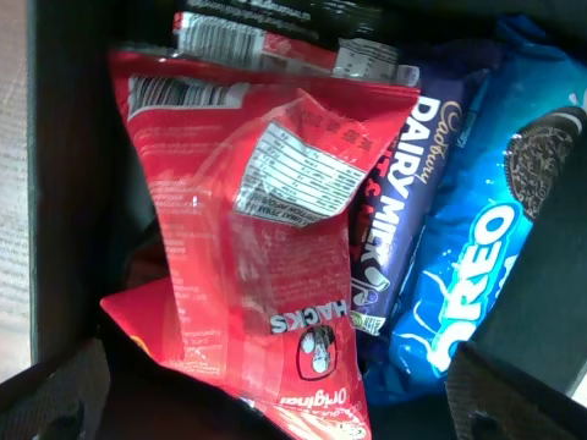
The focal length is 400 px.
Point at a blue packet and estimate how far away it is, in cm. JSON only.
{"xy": [544, 87], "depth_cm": 13.9}
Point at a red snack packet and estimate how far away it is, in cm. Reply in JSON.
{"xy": [262, 144], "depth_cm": 11.9}
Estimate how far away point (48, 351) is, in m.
0.139
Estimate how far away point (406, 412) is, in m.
0.194
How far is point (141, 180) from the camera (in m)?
0.187
